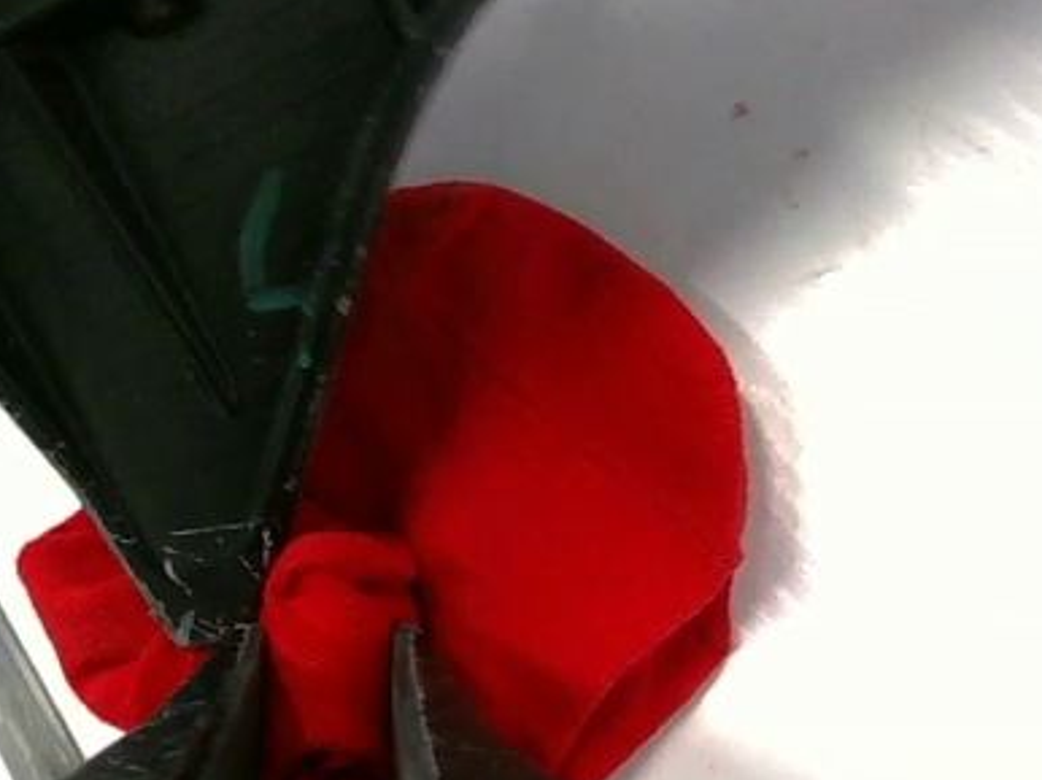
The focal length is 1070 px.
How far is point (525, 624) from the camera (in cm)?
14.3
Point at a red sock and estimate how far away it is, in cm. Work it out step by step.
Pixel: (562, 465)
Edge pixels: (296, 539), (714, 668)
Size in pixels = sqrt((714 - 296)**2 + (668 - 539)**2) = 437 px
Actual size ~ 5.8 cm
Depth = focal length * actual size / size in pixels = 1070 * 5.8 / 437 = 14.2 cm
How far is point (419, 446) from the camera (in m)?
0.153
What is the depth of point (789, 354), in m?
0.145
